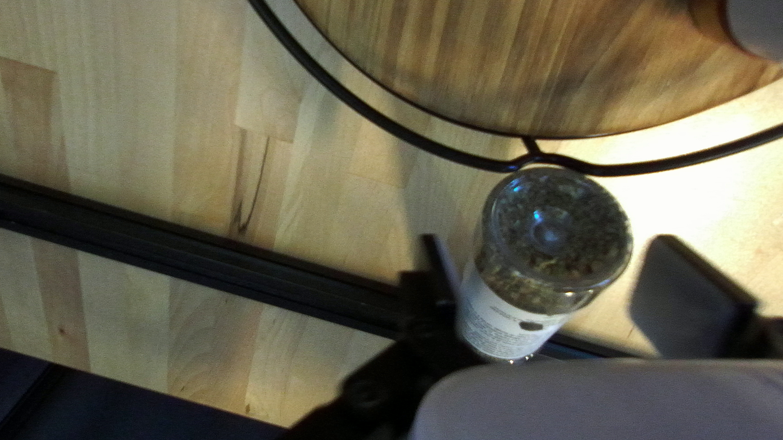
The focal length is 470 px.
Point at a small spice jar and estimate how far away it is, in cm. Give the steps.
Location: (553, 244)
Opposite edges: (484, 207), (576, 310)
Apparent size = sqrt((576 - 484)**2 + (310 - 207)**2) = 138 px
Real size ~ 4.3 cm
Distance from the camera = focal length * real size / apparent size = 470 * 4.3 / 138 = 14.6 cm
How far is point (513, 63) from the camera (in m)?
0.164
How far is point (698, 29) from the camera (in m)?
0.149
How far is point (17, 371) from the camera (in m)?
0.611
